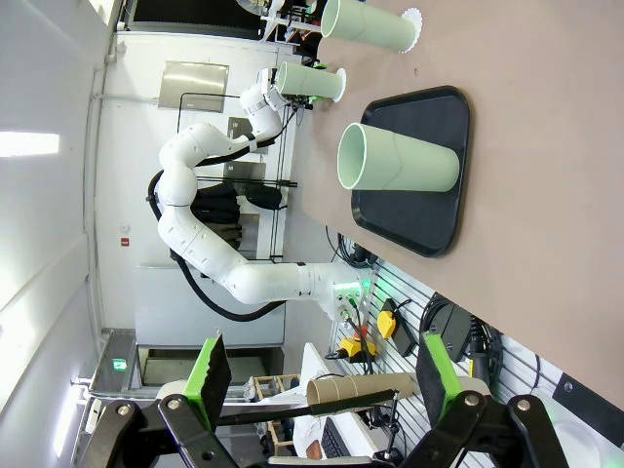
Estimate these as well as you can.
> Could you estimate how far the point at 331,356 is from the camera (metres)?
0.998 metres
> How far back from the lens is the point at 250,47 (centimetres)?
393.6 centimetres
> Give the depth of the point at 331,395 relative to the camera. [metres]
0.713 metres
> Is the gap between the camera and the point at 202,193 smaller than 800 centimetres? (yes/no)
yes
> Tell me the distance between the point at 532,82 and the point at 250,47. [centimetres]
440.2 centimetres
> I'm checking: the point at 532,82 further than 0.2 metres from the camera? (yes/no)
yes
